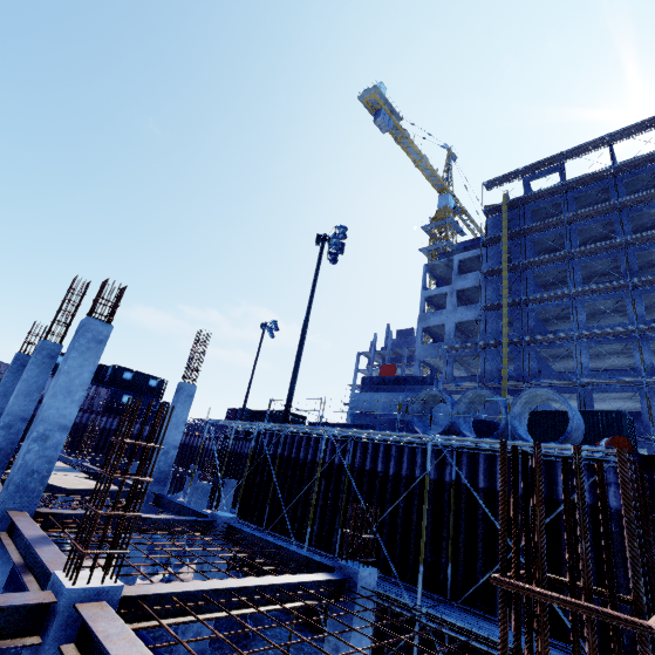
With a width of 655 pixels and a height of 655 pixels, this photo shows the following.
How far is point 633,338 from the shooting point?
28.9 m

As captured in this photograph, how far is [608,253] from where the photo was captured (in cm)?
3251

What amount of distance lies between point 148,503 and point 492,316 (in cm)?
3424

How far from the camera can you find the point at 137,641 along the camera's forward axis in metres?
3.63

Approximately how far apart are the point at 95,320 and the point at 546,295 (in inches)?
1378

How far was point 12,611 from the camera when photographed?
4003 millimetres

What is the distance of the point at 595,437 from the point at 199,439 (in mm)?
39488

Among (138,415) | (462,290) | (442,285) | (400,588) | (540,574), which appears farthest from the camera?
(442,285)

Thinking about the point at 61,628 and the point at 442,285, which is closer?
the point at 61,628

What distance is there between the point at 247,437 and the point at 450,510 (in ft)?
79.9

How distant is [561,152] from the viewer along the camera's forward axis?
3740cm

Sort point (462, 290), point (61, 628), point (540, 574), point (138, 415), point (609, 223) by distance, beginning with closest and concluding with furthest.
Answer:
point (540, 574), point (61, 628), point (609, 223), point (138, 415), point (462, 290)

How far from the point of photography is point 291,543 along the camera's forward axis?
13.8 meters

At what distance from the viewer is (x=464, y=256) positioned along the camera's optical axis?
43035 mm

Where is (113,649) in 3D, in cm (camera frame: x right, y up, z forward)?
(-188, -283, 342)

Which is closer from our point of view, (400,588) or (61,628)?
(61,628)

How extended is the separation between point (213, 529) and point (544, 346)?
32607 millimetres

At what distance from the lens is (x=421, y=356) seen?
41981 millimetres

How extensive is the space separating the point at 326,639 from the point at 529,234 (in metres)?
40.4

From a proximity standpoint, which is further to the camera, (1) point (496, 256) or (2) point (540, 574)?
(1) point (496, 256)

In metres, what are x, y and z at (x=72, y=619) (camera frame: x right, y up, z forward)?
(-2.71, -3.10, 4.12)

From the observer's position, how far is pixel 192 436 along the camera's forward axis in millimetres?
44915

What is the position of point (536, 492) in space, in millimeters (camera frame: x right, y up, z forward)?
(875, -691, 1574)
